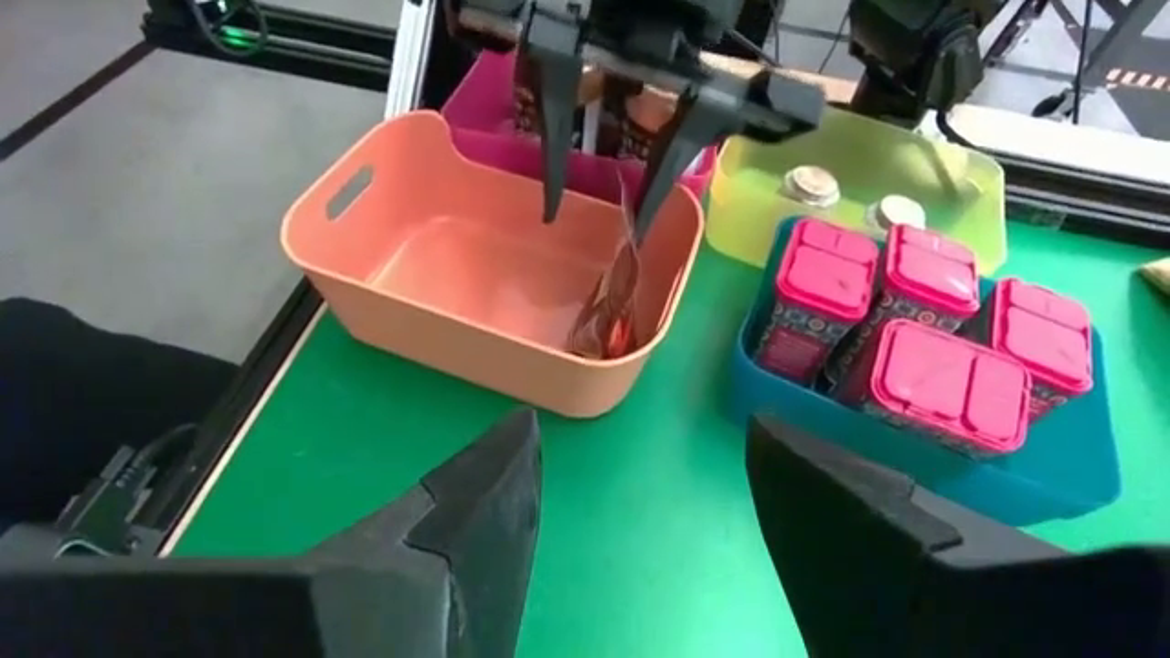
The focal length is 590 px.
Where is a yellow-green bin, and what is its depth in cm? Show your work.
Location: (971, 174)
Edges: (710, 186), (1002, 195)
Size in pixels = sqrt((1002 - 710)^2 + (195 - 186)^2) = 292 px
True size ≈ 20.0 cm
Distance = focal length * true size / size in pixels = 590 * 20.0 / 292 = 40.4 cm
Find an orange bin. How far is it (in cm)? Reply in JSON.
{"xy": [393, 300], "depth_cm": 28.6}
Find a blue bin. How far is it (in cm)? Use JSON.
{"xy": [1079, 479], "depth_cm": 28.1}
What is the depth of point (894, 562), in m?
0.063
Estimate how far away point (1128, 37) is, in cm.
195.2
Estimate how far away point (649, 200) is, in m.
0.287
